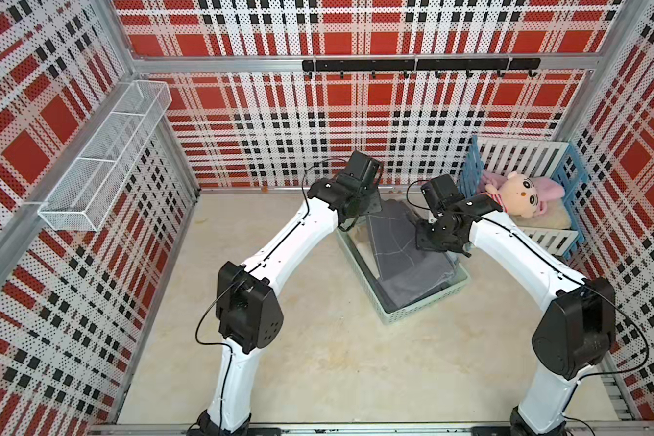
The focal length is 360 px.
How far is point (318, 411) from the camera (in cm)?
80.1
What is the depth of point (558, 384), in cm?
53.5
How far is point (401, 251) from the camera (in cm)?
90.9
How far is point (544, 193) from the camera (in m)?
1.04
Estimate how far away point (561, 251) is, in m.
1.04
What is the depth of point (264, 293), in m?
0.51
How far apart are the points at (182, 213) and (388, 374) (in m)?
0.86
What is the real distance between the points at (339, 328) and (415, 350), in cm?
19.7
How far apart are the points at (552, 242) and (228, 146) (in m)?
1.02
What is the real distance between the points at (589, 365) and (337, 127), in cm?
86.5
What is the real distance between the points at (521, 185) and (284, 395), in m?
0.82
